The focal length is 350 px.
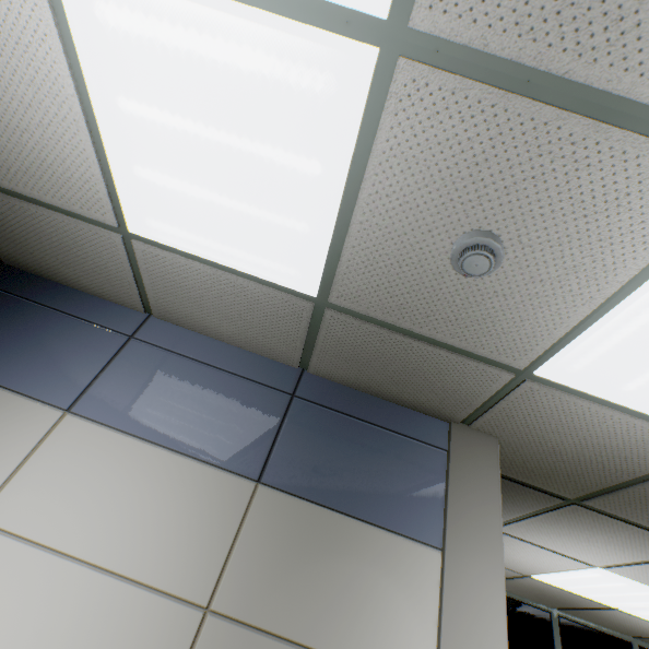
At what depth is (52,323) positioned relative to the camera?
199 cm

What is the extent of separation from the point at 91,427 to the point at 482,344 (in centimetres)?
188

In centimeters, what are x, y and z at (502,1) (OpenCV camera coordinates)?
(40, -73, 80)

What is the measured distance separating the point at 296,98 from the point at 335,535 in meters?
1.73

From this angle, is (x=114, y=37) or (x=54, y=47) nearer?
(x=114, y=37)

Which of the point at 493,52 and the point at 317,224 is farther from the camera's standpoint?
the point at 317,224

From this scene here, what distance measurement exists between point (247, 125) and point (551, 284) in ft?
3.89

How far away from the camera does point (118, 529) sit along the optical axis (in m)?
1.45

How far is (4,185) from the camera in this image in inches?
66.3

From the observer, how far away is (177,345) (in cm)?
205

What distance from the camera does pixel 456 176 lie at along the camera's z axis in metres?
1.09

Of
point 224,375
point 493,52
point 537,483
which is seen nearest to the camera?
point 493,52

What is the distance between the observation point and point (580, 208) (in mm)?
1056

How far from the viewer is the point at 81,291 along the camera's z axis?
7.10 feet

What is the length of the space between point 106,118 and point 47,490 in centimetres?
152

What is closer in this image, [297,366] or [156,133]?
[156,133]

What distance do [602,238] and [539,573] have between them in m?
4.07

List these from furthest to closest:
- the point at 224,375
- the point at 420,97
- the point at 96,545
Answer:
the point at 224,375 > the point at 96,545 > the point at 420,97

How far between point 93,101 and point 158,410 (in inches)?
53.0

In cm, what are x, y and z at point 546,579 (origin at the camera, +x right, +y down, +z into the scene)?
(239, 275, 370)

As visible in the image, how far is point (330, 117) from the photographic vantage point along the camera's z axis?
1.07m

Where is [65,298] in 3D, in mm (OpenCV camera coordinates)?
(-1561, -152, 2108)

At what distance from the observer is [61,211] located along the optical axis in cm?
172
